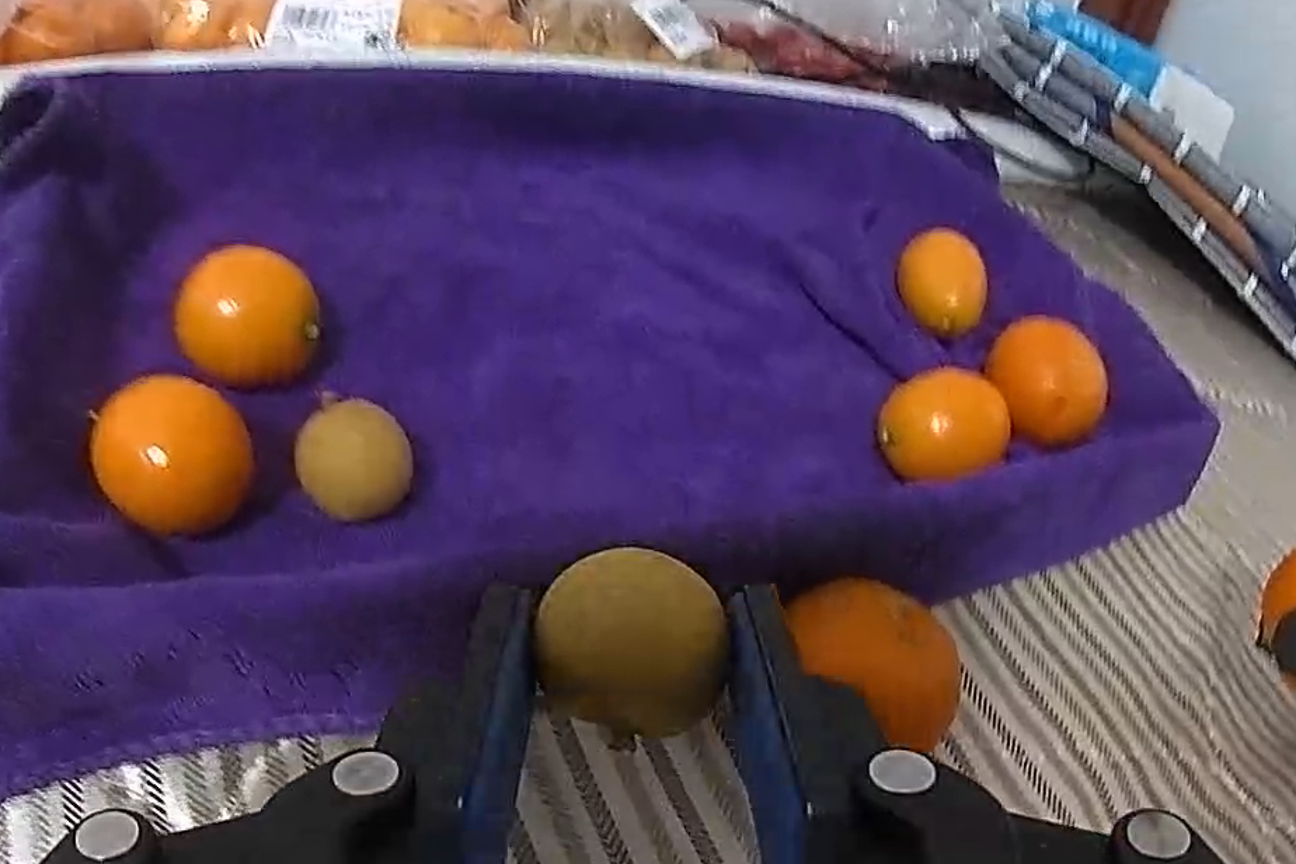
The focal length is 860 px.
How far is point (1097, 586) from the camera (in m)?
0.216
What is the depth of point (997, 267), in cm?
30.2
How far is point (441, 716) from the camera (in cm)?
8.8
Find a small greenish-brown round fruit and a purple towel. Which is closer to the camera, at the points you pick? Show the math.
Small greenish-brown round fruit: at (349, 457), depth ≈ 16.4 cm
Purple towel: at (623, 306), depth ≈ 25.2 cm
Depths: 16.4 < 25.2
Closer to the camera: small greenish-brown round fruit
